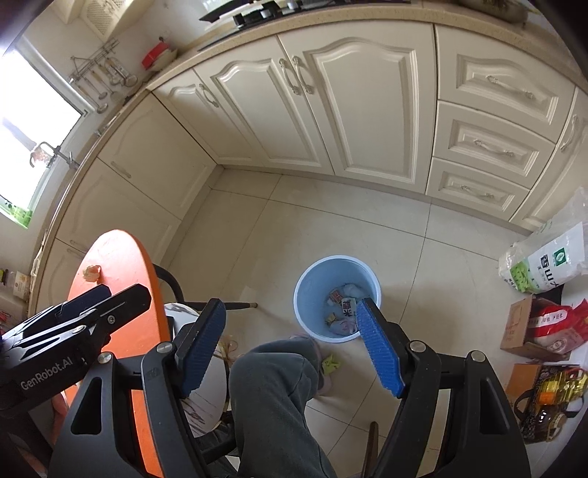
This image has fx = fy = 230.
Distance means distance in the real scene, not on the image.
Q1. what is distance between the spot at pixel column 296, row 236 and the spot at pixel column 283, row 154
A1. Approximately 39.6 centimeters.

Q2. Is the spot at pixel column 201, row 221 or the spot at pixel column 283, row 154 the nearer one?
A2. The spot at pixel column 283, row 154.

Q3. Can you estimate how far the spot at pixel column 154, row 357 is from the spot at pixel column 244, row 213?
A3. Approximately 119.9 centimeters.

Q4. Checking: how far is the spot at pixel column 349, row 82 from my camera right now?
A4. Approximately 51.4 centimeters.

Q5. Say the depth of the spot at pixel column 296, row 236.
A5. Approximately 104.5 centimeters.

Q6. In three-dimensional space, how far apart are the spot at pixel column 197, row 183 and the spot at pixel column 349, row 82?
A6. Approximately 110.3 centimeters.

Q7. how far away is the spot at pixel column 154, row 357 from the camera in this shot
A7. Approximately 6.6 centimeters.

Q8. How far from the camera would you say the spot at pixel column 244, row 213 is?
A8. Approximately 123.1 centimeters.

